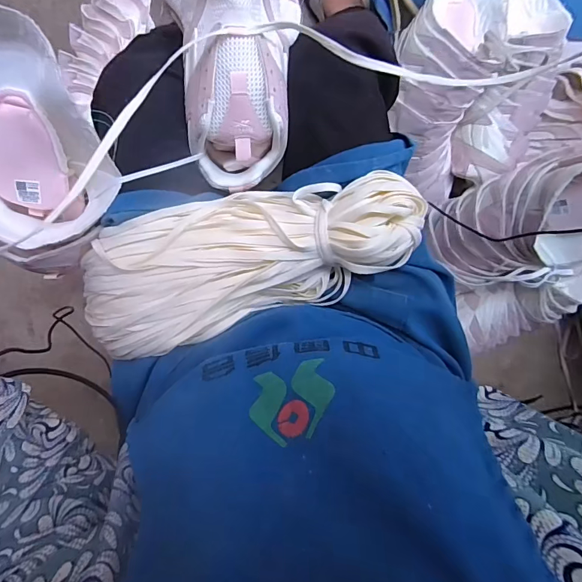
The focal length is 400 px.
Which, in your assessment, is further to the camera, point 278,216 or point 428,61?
point 428,61

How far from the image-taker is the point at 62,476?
1.000 ft

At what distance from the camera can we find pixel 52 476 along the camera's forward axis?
0.296 m

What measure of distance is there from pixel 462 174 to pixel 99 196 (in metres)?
0.612

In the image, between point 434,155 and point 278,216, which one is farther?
point 434,155

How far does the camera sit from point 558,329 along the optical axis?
37.75 inches

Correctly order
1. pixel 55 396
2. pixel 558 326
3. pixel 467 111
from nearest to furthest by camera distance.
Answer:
pixel 467 111 < pixel 55 396 < pixel 558 326

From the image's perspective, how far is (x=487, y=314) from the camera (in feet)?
2.563

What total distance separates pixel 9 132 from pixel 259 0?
275 mm

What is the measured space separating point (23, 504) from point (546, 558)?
31.6 centimetres

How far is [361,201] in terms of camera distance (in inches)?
14.38

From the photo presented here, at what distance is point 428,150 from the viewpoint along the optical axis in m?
0.699

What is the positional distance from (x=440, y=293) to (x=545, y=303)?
43.2cm

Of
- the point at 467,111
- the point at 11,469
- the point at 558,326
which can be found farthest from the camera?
the point at 558,326

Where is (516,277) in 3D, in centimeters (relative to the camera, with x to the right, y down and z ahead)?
(36.8, -2.8, 70.6)

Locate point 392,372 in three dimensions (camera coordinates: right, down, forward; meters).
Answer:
(0.076, 0.060, 0.323)

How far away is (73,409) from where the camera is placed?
0.839m

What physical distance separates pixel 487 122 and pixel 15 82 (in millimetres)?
703

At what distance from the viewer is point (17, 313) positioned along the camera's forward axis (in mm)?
757

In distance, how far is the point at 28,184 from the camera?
0.388m

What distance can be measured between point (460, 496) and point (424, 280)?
232 mm

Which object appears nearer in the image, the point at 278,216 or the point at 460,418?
the point at 460,418

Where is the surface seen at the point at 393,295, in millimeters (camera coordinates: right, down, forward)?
(101, 1, 418)
